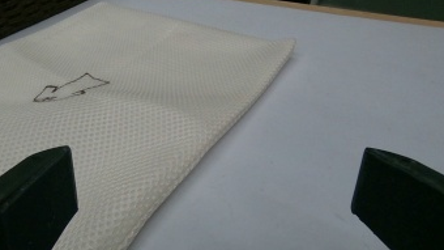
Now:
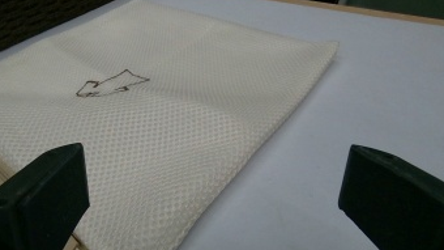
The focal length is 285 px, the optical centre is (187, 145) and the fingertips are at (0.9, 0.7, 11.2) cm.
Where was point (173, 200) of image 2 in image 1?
[122, 201]
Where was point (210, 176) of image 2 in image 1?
[161, 175]
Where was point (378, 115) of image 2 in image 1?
[335, 110]
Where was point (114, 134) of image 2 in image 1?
[67, 138]
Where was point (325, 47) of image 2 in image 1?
[283, 45]
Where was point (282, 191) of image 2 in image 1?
[235, 187]
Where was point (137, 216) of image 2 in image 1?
[85, 219]
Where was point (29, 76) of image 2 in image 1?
out of view
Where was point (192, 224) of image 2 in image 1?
[142, 224]
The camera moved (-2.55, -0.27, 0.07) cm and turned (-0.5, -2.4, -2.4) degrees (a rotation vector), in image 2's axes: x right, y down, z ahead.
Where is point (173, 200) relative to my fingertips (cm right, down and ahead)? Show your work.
Same point in image 1: (122, 201)
Lens distortion: small
Corrected for the turn = (122, 201) rotated by (0.5, 2.4, 2.4) degrees = (132, 195)
Parallax in x = 132 - 173 = -41 px
Pixels from centre = 132 - 187 = -55 px
Depth = (focal length · move right - pixels from centre · move ahead) / parallax = (285 · (-2.55) - (-55) · 0.07) / (-41) = (-726.75 - (-3.85)) / (-41) = -722.9 / (-41) = 17.6 cm
Right of the camera = (x - centre x) · depth / focal length = (173 - 187) · 17.6 / 285 = -0.9 cm
Down from the camera = (y - centre y) · depth / focal length = (200 - 145) · 17.6 / 285 = 3.4 cm
From the fingertips = (right, down, depth) - fingertips = (-0.9, 3.4, 17.6) - (0.9, 0.7, 11.2) = (-1.8, 2.7, 6.4) cm
Between the fingers? no
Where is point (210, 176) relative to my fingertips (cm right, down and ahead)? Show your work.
Same point in image 1: (161, 175)
Lens distortion: small
Corrected for the turn = (161, 175) rotated by (0.5, 2.4, 2.4) degrees = (172, 172)
Parallax in x = 172 - 210 = -38 px
Pixels from centre = 172 - 187 = -15 px
Depth = (focal length · move right - pixels from centre · move ahead) / parallax = (285 · (-2.55) - (-15) · 0.07) / (-38) = (-726.75 - (-1.05)) / (-38) = -725.7 / (-38) = 19.1 cm
Right of the camera = (x - centre x) · depth / focal length = (210 - 187) · 19.1 / 285 = 1.5 cm
Down from the camera = (y - centre y) · depth / focal length = (176 - 145) · 19.1 / 285 = 2.1 cm
From the fingertips = (right, down, depth) - fingertips = (1.5, 2.1, 19.1) - (0.9, 0.7, 11.2) = (0.6, 1.4, 7.9) cm
Between the fingers? no
